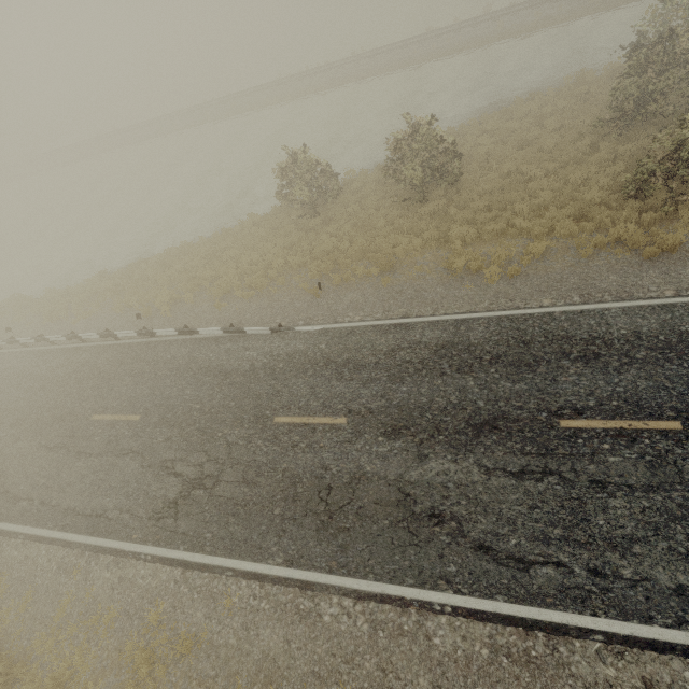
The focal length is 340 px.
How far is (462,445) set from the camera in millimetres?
8242

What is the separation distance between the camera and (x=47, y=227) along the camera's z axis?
30.4m

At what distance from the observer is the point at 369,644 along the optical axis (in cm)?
671

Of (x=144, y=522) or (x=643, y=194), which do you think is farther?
(x=643, y=194)

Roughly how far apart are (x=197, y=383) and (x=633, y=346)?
42.2 ft

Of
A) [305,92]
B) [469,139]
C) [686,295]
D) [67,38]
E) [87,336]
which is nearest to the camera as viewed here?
[686,295]

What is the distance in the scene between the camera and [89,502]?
10305 mm

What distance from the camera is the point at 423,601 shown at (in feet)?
22.2

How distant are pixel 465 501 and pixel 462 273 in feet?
24.9

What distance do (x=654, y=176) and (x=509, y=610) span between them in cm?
1338

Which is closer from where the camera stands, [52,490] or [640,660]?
[640,660]

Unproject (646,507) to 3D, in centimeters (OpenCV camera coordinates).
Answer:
(579, 313, 661)

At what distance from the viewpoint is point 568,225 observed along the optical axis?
11727 mm

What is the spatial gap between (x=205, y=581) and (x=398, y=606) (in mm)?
4631

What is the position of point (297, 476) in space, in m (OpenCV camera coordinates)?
(-1.21, 3.42, 8.94)

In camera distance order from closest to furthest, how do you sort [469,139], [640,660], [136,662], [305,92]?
[640,660], [136,662], [469,139], [305,92]

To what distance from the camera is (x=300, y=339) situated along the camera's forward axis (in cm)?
1203

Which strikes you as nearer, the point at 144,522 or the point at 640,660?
the point at 640,660

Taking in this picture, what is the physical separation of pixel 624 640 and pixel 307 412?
7.75 metres

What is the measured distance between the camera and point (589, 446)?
24.6ft

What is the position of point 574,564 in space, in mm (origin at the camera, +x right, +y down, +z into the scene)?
(4292, 4111, 6434)
